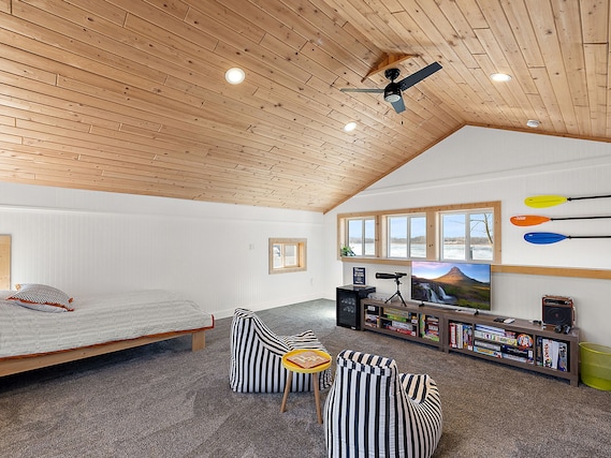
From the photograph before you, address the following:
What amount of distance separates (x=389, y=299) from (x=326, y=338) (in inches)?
44.6

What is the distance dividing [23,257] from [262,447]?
12.9ft

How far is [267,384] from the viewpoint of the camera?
2.98 m

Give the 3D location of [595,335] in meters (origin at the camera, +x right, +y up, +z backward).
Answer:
(3.18, -1.17, -3.53)

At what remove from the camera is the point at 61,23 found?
2.27 metres

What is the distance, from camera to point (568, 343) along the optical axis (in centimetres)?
331

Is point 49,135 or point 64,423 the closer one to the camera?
point 64,423

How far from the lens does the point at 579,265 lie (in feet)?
13.0

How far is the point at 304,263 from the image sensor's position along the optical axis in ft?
23.9

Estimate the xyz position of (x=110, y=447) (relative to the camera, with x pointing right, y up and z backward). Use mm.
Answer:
(-1347, -1510, -2200)

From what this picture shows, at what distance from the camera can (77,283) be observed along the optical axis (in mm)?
4444

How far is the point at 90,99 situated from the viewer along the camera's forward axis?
2.95 m

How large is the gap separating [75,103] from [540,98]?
438 cm

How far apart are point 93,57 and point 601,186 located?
215 inches

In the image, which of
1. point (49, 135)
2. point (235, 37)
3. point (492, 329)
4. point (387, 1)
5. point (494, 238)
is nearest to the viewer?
point (387, 1)

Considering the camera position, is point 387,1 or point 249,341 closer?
point 387,1

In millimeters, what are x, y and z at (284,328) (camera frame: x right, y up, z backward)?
(-345, -1598, -5123)

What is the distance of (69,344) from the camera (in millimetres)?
3226

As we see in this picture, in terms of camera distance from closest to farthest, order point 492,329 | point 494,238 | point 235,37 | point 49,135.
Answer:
point 235,37 → point 49,135 → point 492,329 → point 494,238

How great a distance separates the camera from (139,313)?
3.77 m

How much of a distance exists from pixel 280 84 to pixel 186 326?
3.11 metres

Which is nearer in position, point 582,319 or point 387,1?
point 387,1

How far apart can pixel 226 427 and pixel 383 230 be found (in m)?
4.64
